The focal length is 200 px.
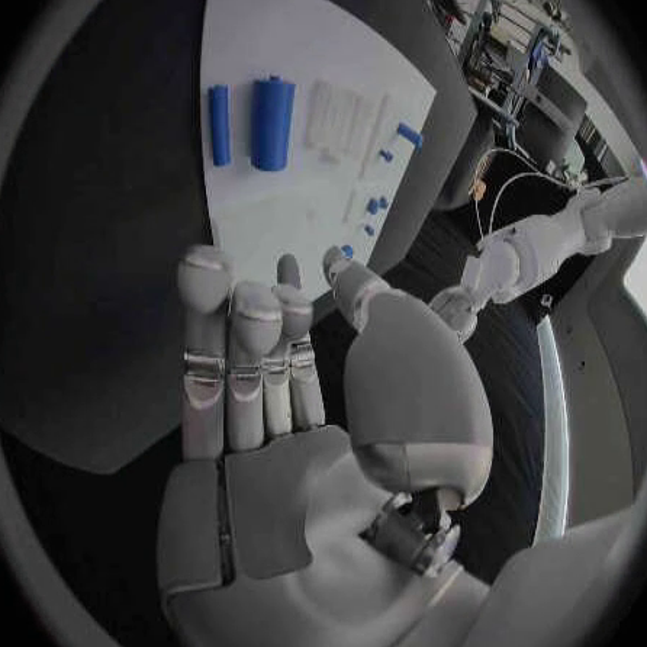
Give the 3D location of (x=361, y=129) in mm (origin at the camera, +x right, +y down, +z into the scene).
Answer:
(50, -198, 198)

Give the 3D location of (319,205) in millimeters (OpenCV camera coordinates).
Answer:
(-5, -130, 248)

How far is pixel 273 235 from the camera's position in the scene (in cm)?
22.7

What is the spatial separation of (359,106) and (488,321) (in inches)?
80.07

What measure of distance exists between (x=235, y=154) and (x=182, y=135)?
0.05 metres

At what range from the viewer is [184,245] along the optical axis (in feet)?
0.52

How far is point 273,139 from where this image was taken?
11.7 centimetres

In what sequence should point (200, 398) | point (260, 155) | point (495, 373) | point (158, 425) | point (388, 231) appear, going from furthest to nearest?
point (495, 373) → point (388, 231) → point (158, 425) → point (260, 155) → point (200, 398)

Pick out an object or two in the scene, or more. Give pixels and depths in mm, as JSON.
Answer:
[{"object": "cylinders", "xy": [272, 122], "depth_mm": 108}]

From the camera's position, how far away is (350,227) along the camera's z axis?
336mm

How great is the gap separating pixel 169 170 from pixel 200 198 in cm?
3.7

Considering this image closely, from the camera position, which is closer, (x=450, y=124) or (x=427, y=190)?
(x=450, y=124)

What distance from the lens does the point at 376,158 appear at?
0.25 metres

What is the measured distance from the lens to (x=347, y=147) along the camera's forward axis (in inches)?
8.12

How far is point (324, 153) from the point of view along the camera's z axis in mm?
193

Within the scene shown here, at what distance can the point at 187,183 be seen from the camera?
12.2 centimetres

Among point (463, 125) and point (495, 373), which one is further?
point (495, 373)

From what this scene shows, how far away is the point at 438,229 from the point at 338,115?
2.44 metres
